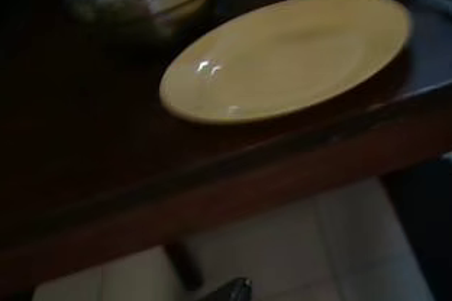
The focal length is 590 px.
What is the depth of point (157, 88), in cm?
52.7
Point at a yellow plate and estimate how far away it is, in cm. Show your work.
Pixel: (286, 55)
Opposite edges: (162, 101), (407, 13)
Size in the image = √((407 - 162)² + (101 - 13)²) = 260 px
Physical size ≈ 20.5 cm
Distance from the camera = focal length × physical size / size in the image = 590 × 20.5 / 260 = 46.5 cm
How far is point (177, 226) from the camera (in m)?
0.45
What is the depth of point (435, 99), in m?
0.42
